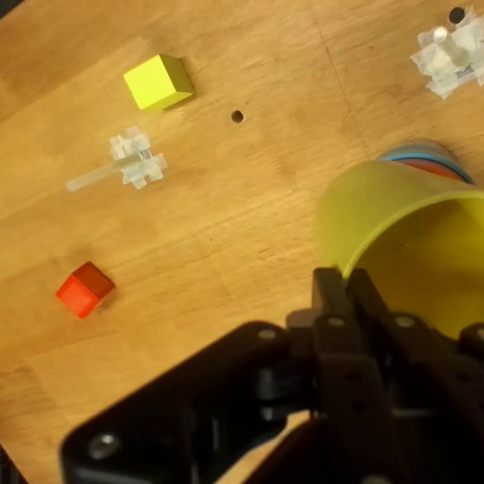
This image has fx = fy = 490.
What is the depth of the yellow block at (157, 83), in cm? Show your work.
Physical size ≈ 4.2 cm
Opposite edges: (133, 95), (185, 70)
Size in the image = √((185 - 133)² + (95 - 70)²) = 58 px
Depth = focal length · physical size / size in the image = 490 · 4.2 / 58 = 35.5 cm
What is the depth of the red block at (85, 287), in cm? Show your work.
Physical size ≈ 4.6 cm
Opposite edges: (68, 306), (101, 271)
Size in the image = √((101 - 68)² + (306 - 271)²) = 48 px
Depth = focal length · physical size / size in the image = 490 · 4.6 / 48 = 47.0 cm
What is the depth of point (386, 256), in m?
0.232
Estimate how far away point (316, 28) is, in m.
0.332
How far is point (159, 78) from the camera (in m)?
0.352
